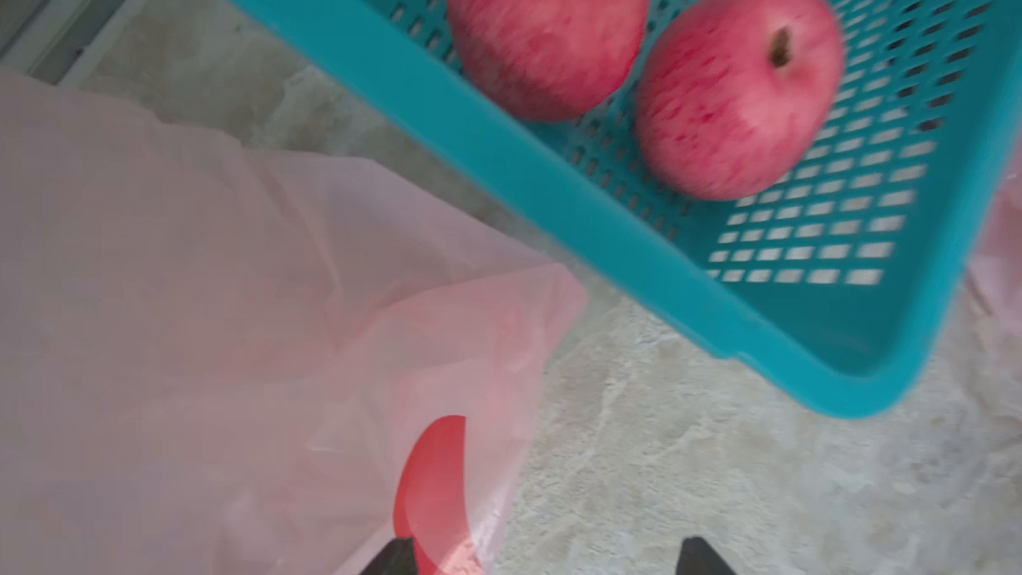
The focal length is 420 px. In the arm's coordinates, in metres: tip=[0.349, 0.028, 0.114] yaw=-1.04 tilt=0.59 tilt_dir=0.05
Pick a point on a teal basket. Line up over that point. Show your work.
Teal basket: pixel (485, 130)
Going straight down, the gripper lands at: (485, 438)
Error right in the image ~ -0.014 m
Error up in the image ~ 0.088 m
Image right, in the arm's axes = (cos(yaw), sin(yaw)) = (cos(-1.04), sin(-1.04)) = (0.506, -0.862)
Image up, in the arm's axes = (-sin(yaw), cos(yaw)) = (0.862, 0.506)
Move = error right * image right + error up * image up = -0.014 * (0.506, -0.862) + 0.088 * (0.862, 0.506) = (0.069, 0.057) m
Goal = tip + move = (0.349, 0.028) + (0.069, 0.057) = (0.418, 0.085) m
Distance to move = sqrt(0.069**2 + 0.057**2) = 0.089 m
Already lined up (within 0.02 m)? 0.089 >= 0.02, so no
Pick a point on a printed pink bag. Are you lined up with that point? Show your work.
Printed pink bag: pixel (157, 307)
Going straight down, the gripper lands at: (485, 438)
Error right in the image ~ -0.124 m
Error up in the image ~ 0.055 m
Image right, in the arm's axes = (cos(yaw), sin(yaw)) = (cos(-1.04), sin(-1.04)) = (0.506, -0.862)
Image up, in the arm's axes = (-sin(yaw), cos(yaw)) = (0.862, 0.506)
Move = error right * image right + error up * image up = -0.124 * (0.506, -0.862) + 0.055 * (0.862, 0.506) = (-0.015, 0.135) m
Goal = tip + move = (0.349, 0.028) + (-0.015, 0.135) = (0.334, 0.163) m
Distance to move = sqrt((-0.015)**2 + 0.135**2) = 0.136 m
Lined up (within 0.02 m)? 0.136 >= 0.02, so no
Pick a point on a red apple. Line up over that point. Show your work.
Red apple: pixel (548, 14)
Going straight down, the gripper lands at: (485, 438)
Error right in the image ~ 0.011 m
Error up in the image ~ 0.142 m
Image right, in the arm's axes = (cos(yaw), sin(yaw)) = (cos(-1.04), sin(-1.04)) = (0.506, -0.862)
Image up, in the arm's axes = (-sin(yaw), cos(yaw)) = (0.862, 0.506)
Move = error right * image right + error up * image up = 0.011 * (0.506, -0.862) + 0.142 * (0.862, 0.506) = (0.128, 0.062) m
Goal = tip + move = (0.349, 0.028) + (0.128, 0.062) = (0.477, 0.090) m
Distance to move = sqrt(0.128**2 + 0.062**2) = 0.142 m
Already lined up (within 0.02 m)? 0.142 >= 0.02, so no
